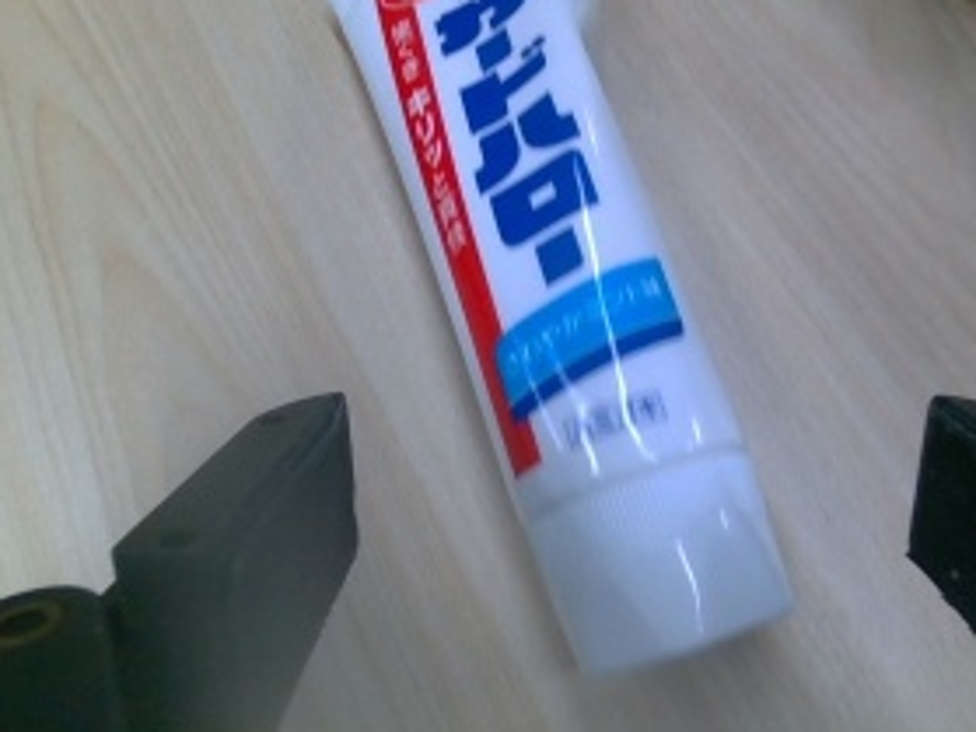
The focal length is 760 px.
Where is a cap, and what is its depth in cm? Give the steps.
Position in the image: (655, 551)
Edges: (555, 600), (768, 529)
Apparent size = √((768 - 555)² + (600 - 529)²) = 225 px
Physical size ≈ 3.3 cm
Distance = focal length × physical size / apparent size = 760 × 3.3 / 225 = 11.1 cm
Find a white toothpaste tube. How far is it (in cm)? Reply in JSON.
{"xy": [620, 450], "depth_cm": 11.1}
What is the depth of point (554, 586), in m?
0.12
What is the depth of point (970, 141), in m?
0.16
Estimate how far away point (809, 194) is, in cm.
16.2
